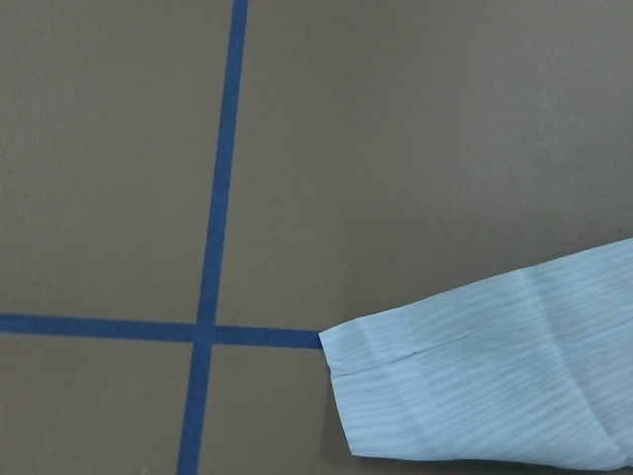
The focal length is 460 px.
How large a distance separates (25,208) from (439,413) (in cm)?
24.4

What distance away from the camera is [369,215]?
0.896 feet

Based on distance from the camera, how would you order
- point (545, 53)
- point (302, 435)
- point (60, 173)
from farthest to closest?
point (545, 53) → point (60, 173) → point (302, 435)

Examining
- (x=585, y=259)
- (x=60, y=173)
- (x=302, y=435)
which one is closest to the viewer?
(x=302, y=435)

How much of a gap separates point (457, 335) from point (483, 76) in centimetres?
18.0

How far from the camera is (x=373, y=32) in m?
0.314

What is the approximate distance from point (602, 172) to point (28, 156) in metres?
0.354

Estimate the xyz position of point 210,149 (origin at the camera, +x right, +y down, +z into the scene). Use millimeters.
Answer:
(-63, -53, 272)

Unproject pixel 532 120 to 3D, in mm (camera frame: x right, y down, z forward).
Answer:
(145, -81, 310)

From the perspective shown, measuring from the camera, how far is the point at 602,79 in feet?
1.082

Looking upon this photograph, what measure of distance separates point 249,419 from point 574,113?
0.289 m

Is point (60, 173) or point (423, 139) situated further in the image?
point (423, 139)

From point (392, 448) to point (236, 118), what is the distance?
0.204 metres

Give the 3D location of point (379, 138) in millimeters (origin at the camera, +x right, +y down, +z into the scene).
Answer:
(39, -64, 290)

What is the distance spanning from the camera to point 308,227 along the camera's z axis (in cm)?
26.6

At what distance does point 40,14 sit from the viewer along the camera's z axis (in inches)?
11.20

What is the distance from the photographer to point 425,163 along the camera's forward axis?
288 millimetres

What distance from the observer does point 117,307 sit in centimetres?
23.8

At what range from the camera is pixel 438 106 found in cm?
30.3

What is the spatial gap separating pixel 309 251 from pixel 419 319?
0.072 m

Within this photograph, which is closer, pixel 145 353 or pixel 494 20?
pixel 145 353

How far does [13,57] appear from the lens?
27.3 cm
